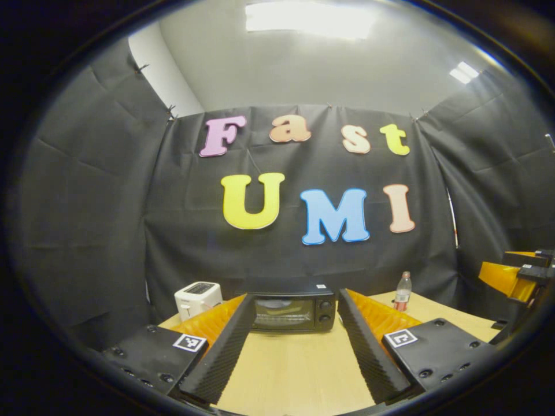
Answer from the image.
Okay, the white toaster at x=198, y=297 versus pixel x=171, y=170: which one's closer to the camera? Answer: The white toaster at x=198, y=297 sits closer.
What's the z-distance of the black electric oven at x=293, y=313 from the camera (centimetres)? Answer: 57.3 centimetres or so.
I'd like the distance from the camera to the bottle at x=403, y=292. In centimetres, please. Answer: The depth is 57.2 centimetres.
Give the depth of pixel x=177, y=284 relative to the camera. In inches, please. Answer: It's 36.1 inches away.
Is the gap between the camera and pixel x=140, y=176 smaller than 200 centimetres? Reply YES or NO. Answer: YES
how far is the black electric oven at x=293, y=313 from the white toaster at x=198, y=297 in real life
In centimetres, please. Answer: roughly 36.3 centimetres
